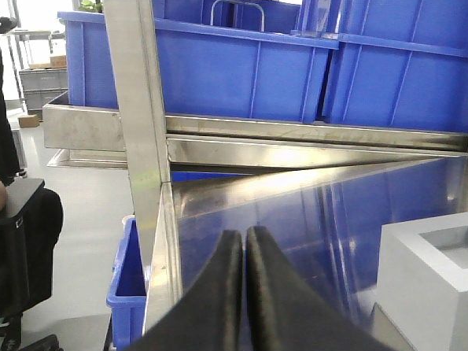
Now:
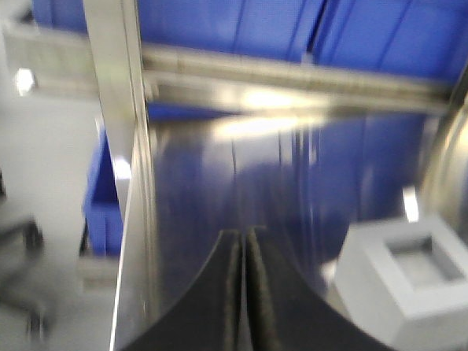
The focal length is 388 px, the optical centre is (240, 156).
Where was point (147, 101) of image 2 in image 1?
[171, 160]
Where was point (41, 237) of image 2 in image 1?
[61, 349]
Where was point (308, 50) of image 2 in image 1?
[319, 113]
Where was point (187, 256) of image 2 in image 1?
hidden
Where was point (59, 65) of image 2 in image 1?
[90, 137]
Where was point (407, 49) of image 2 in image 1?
[415, 104]
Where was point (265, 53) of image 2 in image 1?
[279, 117]
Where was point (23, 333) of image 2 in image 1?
out of view
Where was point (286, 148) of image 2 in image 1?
[309, 193]
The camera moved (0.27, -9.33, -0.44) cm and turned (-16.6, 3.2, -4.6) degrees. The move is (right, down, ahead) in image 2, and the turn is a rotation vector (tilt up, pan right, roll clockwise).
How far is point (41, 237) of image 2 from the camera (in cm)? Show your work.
Same point in image 1: (61, 349)
Lens distortion: small
Without the rotation = (61, 349) rotated by (16.6, -3.2, 4.6) degrees = (41, 212)
Disparity in y = 212 - 237 = -25 px
Pixels from centre = 212 - 156 = 56 px
Depth = (focal length * move down - pixels from centre * move ahead) / disparity = (388 * (-9.33) - 56 * (-0.44)) / (-25) = (-3620.04 - (-24.64)) / (-25) = -3595.4 / (-25) = 143.8 cm
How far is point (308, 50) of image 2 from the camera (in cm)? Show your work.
Same point in image 1: (319, 113)
Lens distortion: small
Without the rotation = (319, 113) rotated by (16.6, -3.2, 4.6) degrees = (310, -1)
Disparity in y = -1 - 50 = -51 px
Pixels from centre = -1 - 156 = -157 px
Depth = (focal length * move down - pixels from centre * move ahead) / disparity = (388 * (-9.33) - (-157) * (-0.44)) / (-51) = (-3620.04 - 69.08) / (-51) = -3689.12 / (-51) = 72.3 cm
